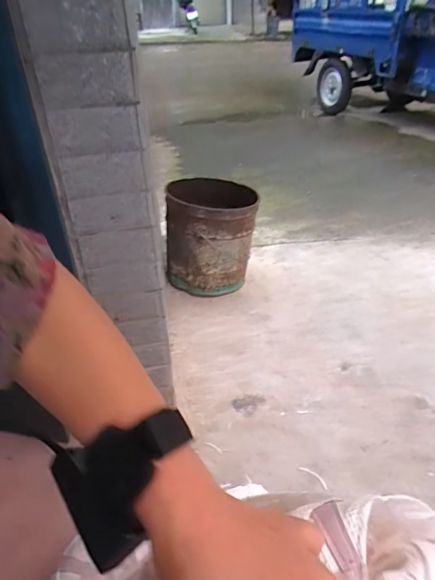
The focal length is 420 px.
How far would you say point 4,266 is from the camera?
0.222 meters

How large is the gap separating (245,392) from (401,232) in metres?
1.350

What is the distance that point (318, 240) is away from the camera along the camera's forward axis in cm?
182.4

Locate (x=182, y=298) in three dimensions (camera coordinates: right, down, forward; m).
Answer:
(-0.117, 0.027, 1.395)

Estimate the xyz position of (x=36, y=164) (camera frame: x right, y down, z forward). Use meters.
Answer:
(-0.255, -0.176, 0.592)

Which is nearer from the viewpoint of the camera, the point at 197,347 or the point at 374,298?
the point at 197,347

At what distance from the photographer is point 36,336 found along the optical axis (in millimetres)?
222

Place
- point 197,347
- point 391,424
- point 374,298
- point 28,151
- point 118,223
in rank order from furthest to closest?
point 374,298
point 197,347
point 391,424
point 118,223
point 28,151

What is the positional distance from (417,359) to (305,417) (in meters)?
0.418

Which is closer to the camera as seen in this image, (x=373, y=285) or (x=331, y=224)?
(x=373, y=285)

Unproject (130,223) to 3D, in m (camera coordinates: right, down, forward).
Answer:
(-0.142, -0.109, 0.688)

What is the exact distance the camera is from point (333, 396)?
1062mm

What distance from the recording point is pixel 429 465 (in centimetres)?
91.6

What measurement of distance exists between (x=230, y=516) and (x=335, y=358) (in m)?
1.017

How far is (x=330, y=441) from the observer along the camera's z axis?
3.157 feet

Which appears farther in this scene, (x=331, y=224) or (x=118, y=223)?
(x=331, y=224)

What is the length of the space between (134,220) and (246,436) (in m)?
0.561

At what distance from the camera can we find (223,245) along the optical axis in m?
1.285

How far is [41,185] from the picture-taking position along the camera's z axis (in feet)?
2.064

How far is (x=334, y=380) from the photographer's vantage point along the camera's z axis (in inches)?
43.71

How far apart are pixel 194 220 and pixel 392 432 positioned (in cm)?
75.3

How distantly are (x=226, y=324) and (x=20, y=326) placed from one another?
1.070m

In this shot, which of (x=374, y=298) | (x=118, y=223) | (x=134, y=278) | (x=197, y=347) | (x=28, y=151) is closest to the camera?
(x=28, y=151)
